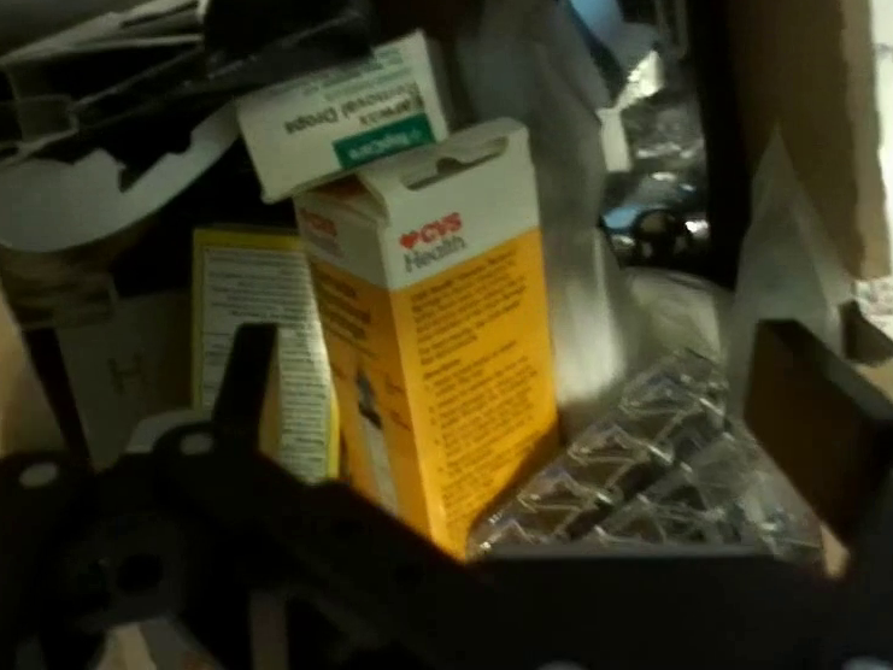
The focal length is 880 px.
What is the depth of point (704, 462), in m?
0.230
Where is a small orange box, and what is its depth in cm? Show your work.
Location: (475, 380)
Edge pixels: (332, 368), (548, 325)
Size in the image = sqrt((548 - 332)^2 + (368 - 325)^2) = 220 px
True size ≈ 5.9 cm
Depth = focal length * true size / size in the image = 880 * 5.9 / 220 = 23.6 cm
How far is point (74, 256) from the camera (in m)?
0.209
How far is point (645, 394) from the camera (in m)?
0.237
